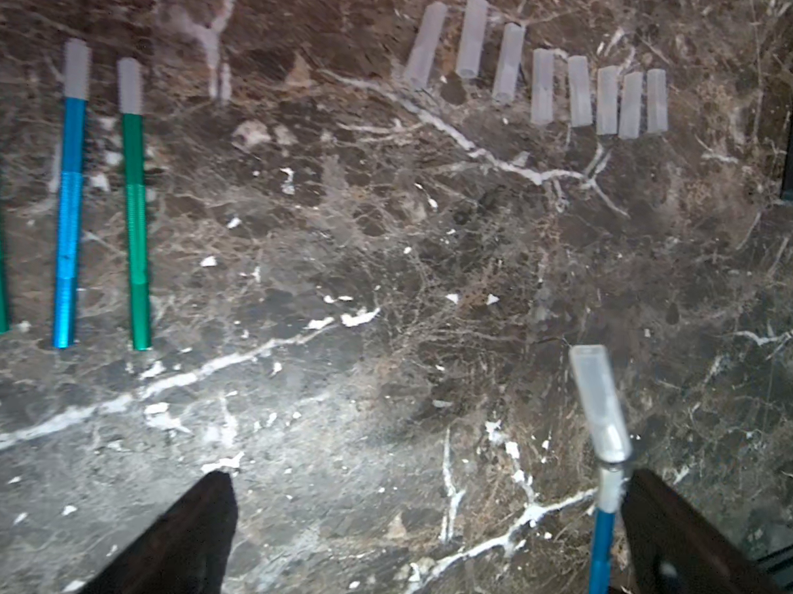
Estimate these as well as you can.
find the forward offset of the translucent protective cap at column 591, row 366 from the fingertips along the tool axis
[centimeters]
6.0 cm.
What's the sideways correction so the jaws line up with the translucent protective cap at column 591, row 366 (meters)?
Close to 0.060 m right.
